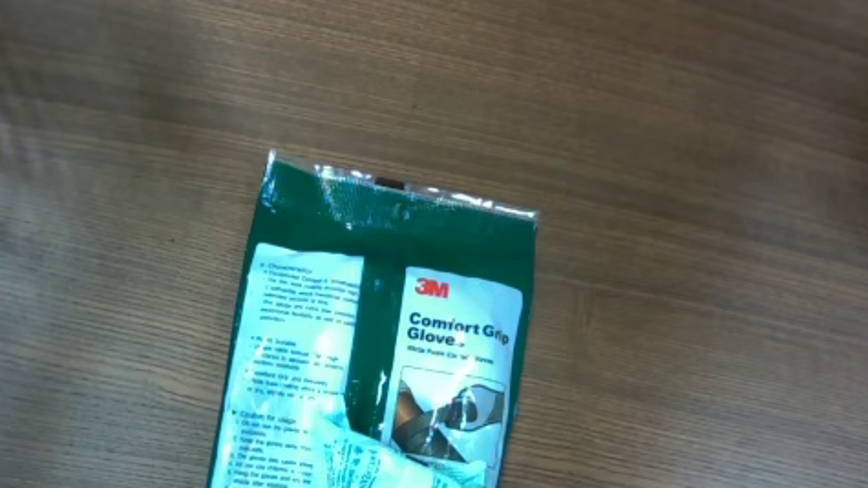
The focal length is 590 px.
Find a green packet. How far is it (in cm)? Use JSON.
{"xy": [384, 304], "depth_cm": 27.3}
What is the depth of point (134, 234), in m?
0.277
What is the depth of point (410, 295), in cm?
27.6
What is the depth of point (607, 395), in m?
0.294
